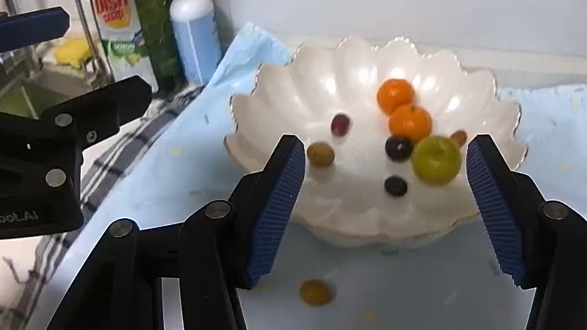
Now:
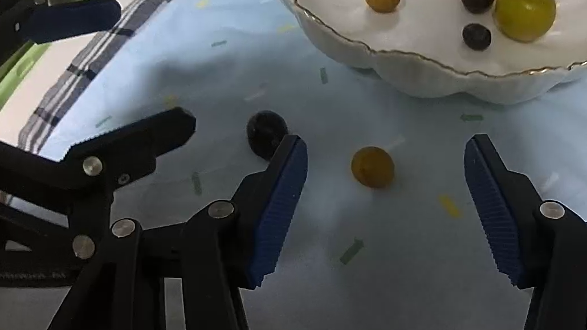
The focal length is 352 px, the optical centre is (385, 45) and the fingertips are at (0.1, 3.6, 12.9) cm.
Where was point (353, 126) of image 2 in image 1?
[297, 266]
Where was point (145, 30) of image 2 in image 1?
[132, 173]
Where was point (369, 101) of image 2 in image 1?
[308, 249]
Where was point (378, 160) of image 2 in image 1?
[317, 289]
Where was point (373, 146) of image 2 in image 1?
[314, 279]
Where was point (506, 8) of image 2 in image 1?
[418, 163]
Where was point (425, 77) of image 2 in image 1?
[351, 227]
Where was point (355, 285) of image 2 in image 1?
out of view
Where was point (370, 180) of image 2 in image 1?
[314, 301]
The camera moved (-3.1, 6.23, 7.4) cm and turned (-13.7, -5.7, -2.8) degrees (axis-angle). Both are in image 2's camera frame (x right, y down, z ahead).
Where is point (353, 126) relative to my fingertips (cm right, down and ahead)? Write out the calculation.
Match in image 1: (297, 266)
Lens distortion: too large to triangulate
Depth by eye ≈ 21.0 cm
Right of the camera = (x - centre x) * depth / focal length = (353 - 385) * 21.0 / 352 = -1.9 cm
Down from the camera = (y - centre y) * depth / focal length = (126 - 45) * 21.0 / 352 = 4.8 cm
From the fingertips = (right, down, depth) - fingertips = (-1.9, 4.8, 21.0) - (0.1, 3.6, 12.9) = (-2.0, 1.2, 8.1) cm
Between the fingers? no
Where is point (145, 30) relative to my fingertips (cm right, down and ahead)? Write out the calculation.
Match in image 1: (132, 173)
Lens distortion: too large to triangulate
Depth by eye ≈ 25.9 cm
Right of the camera ≈ -21.3 cm
Down from the camera ≈ -1.4 cm
From the fingertips = (right, down, depth) - fingertips = (-21.3, -1.4, 25.9) - (0.1, 3.6, 12.9) = (-21.4, -5.0, 13.0) cm
Between the fingers? no
